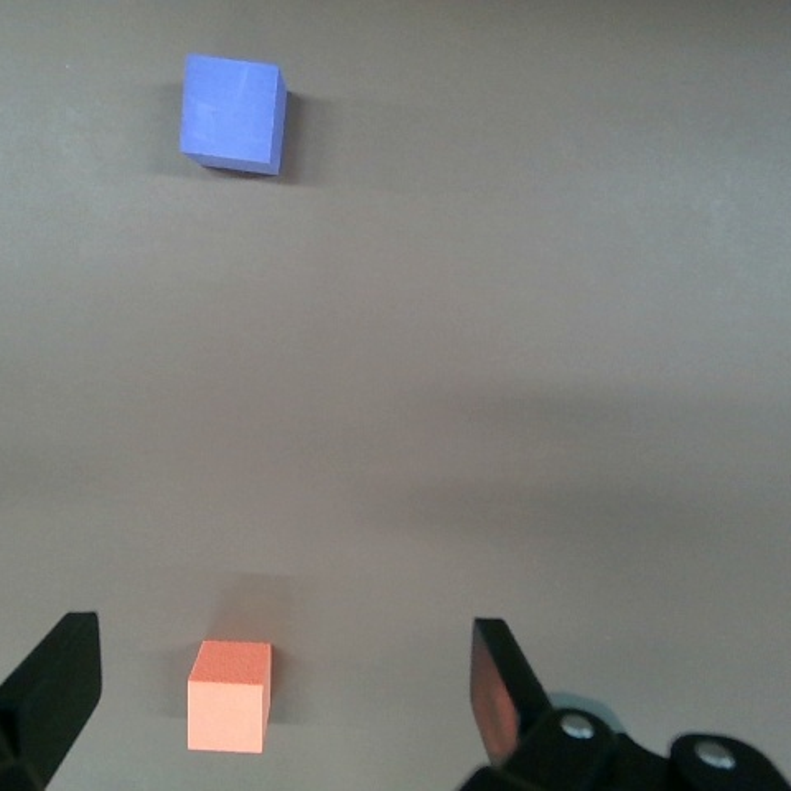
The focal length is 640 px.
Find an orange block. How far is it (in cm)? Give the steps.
Location: (233, 697)
Opposite edges: (187, 697), (271, 697)
Size in pixels = 271 - 187 = 84 px
Actual size ≈ 6.7 cm
Distance = focal length × actual size / size in pixels = 640 × 6.7 / 84 = 51.0 cm
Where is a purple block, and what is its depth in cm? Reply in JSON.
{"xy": [233, 112], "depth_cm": 40.6}
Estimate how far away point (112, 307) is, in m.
0.492
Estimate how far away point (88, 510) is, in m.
0.528
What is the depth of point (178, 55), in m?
0.454
